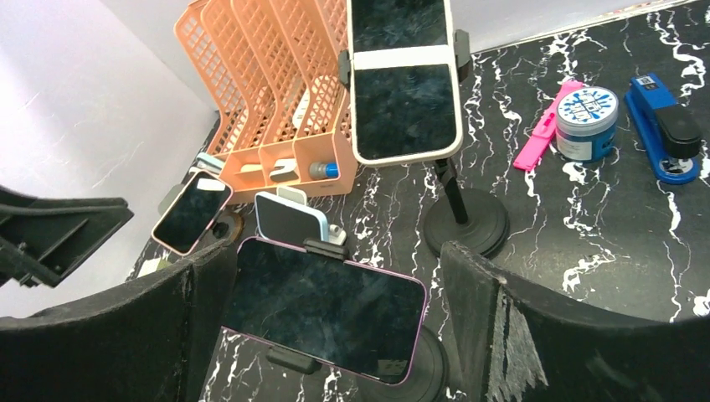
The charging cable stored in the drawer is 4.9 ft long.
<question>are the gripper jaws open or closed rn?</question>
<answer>Open, jaws spread apart</answer>
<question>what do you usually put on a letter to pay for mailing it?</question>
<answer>A postage stamp</answer>
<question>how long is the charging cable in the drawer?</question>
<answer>The charging cable is 4.9 ft long.</answer>
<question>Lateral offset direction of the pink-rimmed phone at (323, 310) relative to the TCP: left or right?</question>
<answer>left</answer>
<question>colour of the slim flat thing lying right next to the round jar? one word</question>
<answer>Pink</answer>
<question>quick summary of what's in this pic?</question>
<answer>A gripper reaches over a black marble-patterned surface with several phones, some on stands, plus an orange plastic organizer, a small jar and a blue stapler-like object.</answer>
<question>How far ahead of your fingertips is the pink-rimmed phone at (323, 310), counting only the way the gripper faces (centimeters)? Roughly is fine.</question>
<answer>2</answer>
